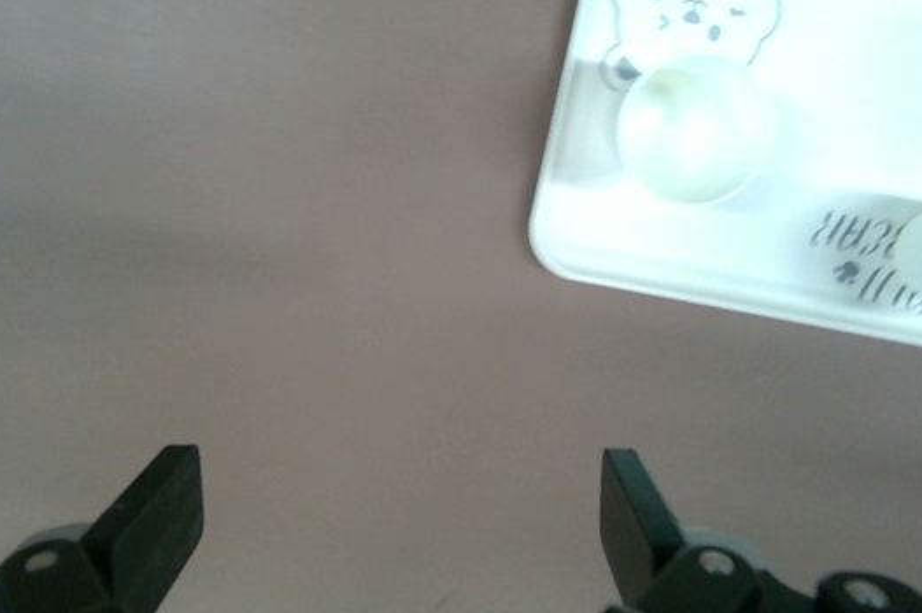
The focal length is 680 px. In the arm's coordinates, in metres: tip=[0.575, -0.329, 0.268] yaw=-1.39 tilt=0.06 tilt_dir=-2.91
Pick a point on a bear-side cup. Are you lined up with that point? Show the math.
Bear-side cup: pixel (695, 126)
Spot straight below the gripper: (426, 265)
Gap right in the picture ≈ 0.164 m
Gap up in the picture ≈ 0.084 m
Picture right, in the arm's axes = (cos(yaw), sin(yaw)) = (cos(-1.39), sin(-1.39)) = (0.180, -0.984)
Picture up, in the arm's axes = (-sin(yaw), cos(yaw)) = (0.984, 0.180)
Move = gap right × picture right + gap up × picture up = 0.164 × (0.180, -0.984) + 0.084 × (0.984, 0.180) = (0.112, -0.146) m
Goal = tip + move = (0.575, -0.329) + (0.112, -0.146) = (0.687, -0.475) m
Length of the move = √(0.112² + (-0.146)²) = 0.184 m
Lined up (within 0.02 m)? 0.184 ≥ 0.02, so no
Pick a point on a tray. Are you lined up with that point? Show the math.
Tray: pixel (859, 30)
Spot straight below the gripper: (426, 265)
Gap right in the picture ≈ 0.260 m
Gap up in the picture ≈ 0.139 m
Picture right, in the arm's axes = (cos(yaw), sin(yaw)) = (cos(-1.39), sin(-1.39)) = (0.180, -0.984)
Picture up, in the arm's axes = (-sin(yaw), cos(yaw)) = (0.984, 0.180)
Move = gap right × picture right + gap up × picture up = 0.260 × (0.180, -0.984) + 0.139 × (0.984, 0.180) = (0.184, -0.231) m
Goal = tip + move = (0.575, -0.329) + (0.184, -0.231) = (0.759, -0.560) m
Length of the move = √(0.184² + (-0.231)²) = 0.295 m
Lined up (within 0.02 m)? 0.295 ≥ 0.02, so no
